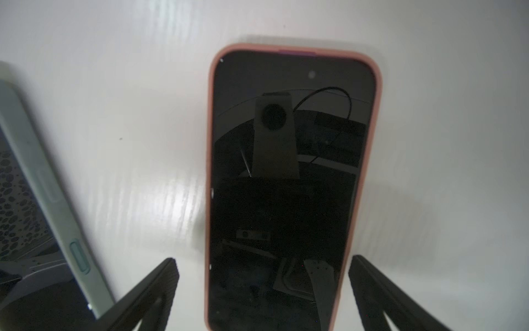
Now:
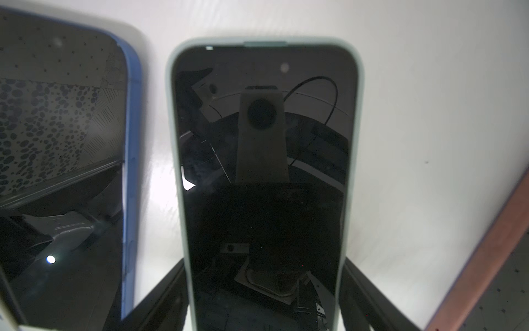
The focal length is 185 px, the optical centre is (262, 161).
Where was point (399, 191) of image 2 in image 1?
[111, 176]
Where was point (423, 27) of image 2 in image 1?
[47, 28]
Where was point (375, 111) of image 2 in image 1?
[50, 112]
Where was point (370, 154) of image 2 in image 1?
[69, 151]
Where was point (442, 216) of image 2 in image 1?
[161, 189]
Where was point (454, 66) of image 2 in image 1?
[91, 52]
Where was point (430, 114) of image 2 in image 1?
[96, 100]
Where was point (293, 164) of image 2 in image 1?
moved
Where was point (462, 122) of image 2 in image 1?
[128, 99]
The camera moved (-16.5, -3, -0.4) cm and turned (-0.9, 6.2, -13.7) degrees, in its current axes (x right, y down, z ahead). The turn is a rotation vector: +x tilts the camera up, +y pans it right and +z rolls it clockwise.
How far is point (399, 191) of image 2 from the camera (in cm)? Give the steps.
In image 1: (111, 176)
Lens distortion: small
With the camera's turn undone = (111, 176) rotated by (0.9, -6.2, 13.7) degrees = (76, 132)
Disparity in x = 76 - 399 = -323 px
Pixels from centre = 76 - 262 = -186 px
Depth = (focal length * move right - pixels from centre * move ahead) / disparity = (185 * (-16.5) - (-186) * (-0.4)) / (-323) = (-3052.5 - 74.4) / (-323) = -3126.9 / (-323) = 9.7 cm
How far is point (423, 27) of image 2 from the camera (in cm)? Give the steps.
In image 1: (47, 28)
Lens distortion: small, but non-square pixels can throw off triangulation
Estimated depth ≈ 8.1 cm
